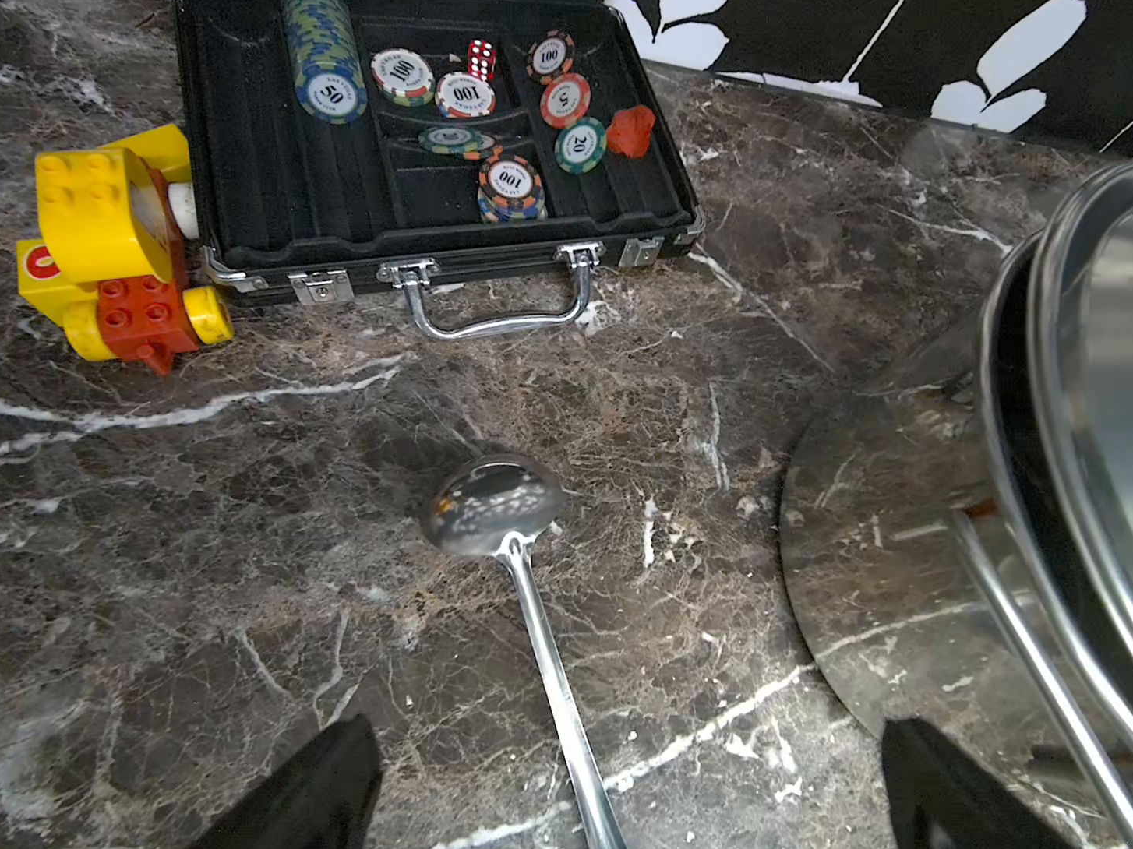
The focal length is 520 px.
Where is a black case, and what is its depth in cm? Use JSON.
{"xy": [330, 210], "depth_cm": 31.3}
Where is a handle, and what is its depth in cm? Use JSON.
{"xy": [1125, 811], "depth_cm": 14.3}
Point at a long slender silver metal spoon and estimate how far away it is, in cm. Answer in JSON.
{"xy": [496, 502], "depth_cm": 25.6}
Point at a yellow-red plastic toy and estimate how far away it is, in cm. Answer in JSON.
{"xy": [102, 275], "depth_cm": 23.4}
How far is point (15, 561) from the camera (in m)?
0.23
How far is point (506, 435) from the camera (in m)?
0.31
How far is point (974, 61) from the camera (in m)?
0.53
